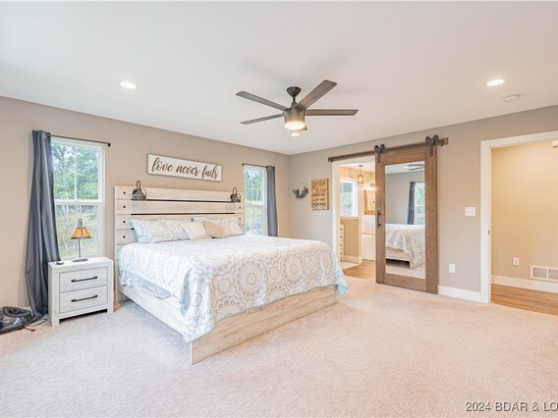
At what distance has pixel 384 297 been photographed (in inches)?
156

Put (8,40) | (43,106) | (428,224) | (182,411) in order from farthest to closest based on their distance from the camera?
(428,224), (43,106), (8,40), (182,411)

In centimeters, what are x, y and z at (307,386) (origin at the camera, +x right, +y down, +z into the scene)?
(21, 125, 202)

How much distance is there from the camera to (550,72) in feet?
7.95

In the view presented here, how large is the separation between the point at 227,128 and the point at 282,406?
3.57m

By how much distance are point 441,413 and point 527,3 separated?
8.17 feet

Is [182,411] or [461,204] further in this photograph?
[461,204]

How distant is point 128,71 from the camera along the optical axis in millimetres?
2561

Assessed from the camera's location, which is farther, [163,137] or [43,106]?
[163,137]

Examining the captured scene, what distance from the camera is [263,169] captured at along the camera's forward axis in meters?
5.88

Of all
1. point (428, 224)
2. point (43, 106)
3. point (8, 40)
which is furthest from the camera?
point (428, 224)

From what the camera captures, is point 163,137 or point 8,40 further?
point 163,137

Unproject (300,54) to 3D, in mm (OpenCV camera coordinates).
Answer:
(166, -1193, 2216)

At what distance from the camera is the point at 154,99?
10.5ft

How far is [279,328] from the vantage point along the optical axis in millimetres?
2975

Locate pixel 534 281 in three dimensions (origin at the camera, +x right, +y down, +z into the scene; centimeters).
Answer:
(389, 110, 422)

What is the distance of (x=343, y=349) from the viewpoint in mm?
2505

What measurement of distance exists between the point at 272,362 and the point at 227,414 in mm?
617

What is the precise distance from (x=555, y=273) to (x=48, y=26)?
20.8 feet

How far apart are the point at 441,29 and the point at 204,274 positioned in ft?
8.12

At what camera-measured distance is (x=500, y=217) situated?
14.9 ft

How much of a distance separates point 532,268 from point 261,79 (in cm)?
481

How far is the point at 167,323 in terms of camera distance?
9.30 ft
